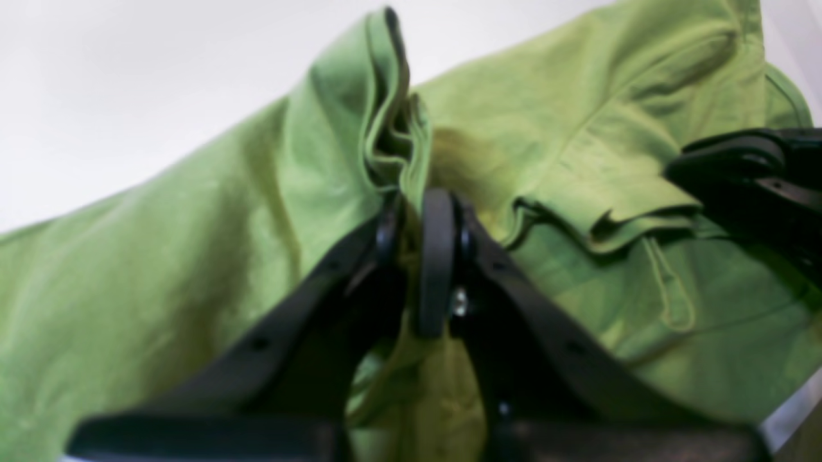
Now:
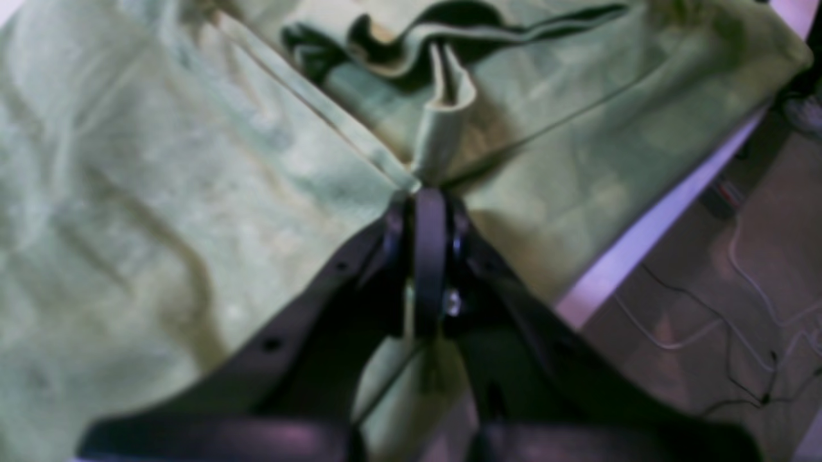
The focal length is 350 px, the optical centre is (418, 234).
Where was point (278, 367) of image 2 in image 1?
on the gripper
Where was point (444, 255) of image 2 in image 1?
on the gripper
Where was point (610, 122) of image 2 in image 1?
[766, 345]
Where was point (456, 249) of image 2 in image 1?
on the gripper
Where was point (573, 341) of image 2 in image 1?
on the gripper
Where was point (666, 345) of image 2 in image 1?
out of view
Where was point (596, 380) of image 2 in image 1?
on the gripper
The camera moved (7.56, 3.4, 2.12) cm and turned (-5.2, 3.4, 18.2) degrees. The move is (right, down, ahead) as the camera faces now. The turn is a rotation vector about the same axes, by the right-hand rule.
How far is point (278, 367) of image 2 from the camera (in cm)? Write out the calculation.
Same point in image 1: it moves with the camera, so can't triangulate
Depth by eye: about 5.8 cm
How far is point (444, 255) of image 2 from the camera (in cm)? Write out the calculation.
Same point in image 1: it moves with the camera, so can't triangulate
Depth by eye: about 10.0 cm
